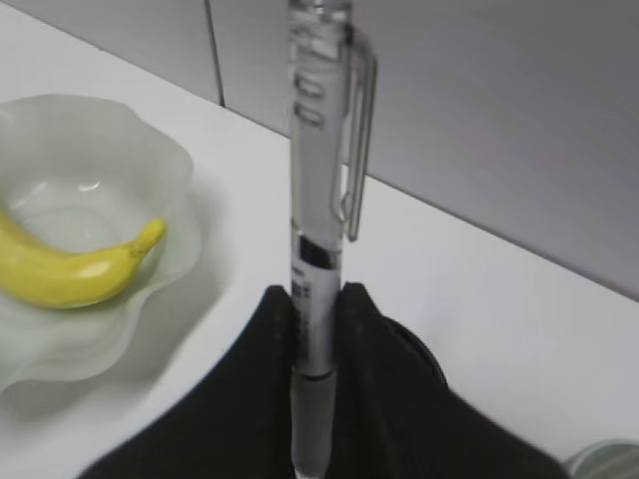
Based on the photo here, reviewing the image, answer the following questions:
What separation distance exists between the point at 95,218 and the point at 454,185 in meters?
0.28

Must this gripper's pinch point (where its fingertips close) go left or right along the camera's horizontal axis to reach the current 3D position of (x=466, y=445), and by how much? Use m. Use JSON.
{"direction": "right", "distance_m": 0.019}

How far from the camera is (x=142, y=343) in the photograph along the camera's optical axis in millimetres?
310

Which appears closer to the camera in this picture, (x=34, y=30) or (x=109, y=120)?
(x=109, y=120)

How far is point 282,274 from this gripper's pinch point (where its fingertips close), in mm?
232

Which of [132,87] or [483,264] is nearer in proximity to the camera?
[483,264]

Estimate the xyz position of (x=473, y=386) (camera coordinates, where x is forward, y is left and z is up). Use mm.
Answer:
(305, -94, -103)

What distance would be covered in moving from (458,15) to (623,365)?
240 millimetres

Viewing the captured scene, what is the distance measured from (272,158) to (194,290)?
141 millimetres

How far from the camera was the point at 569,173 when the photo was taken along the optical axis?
1.051 feet

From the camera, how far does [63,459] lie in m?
0.27

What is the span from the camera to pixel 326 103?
0.292ft

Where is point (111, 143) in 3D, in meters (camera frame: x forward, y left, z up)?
(0.379, 0.161, 0.060)

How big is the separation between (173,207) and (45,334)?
11.2 cm

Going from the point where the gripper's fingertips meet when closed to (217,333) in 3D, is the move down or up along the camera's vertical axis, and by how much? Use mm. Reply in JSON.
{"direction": "down", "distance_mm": 48}

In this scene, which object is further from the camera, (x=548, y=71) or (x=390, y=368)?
(x=548, y=71)

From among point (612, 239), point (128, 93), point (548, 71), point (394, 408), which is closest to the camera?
point (394, 408)

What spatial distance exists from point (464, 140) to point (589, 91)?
86 mm

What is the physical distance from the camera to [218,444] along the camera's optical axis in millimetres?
61

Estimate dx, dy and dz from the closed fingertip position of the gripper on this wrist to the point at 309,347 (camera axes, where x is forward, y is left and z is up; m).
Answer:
(-0.004, 0.002, -0.005)

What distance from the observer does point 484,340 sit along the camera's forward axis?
12.65 inches

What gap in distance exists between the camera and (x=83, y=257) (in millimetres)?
328

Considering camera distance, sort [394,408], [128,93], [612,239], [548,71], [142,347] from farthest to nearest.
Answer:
[128,93] → [612,239] → [142,347] → [548,71] → [394,408]

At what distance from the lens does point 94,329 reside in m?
0.32

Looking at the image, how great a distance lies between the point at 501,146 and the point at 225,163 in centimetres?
22.1

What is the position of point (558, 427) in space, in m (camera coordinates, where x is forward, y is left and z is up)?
(0.293, -0.141, -0.123)

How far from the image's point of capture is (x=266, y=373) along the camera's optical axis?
0.08 m
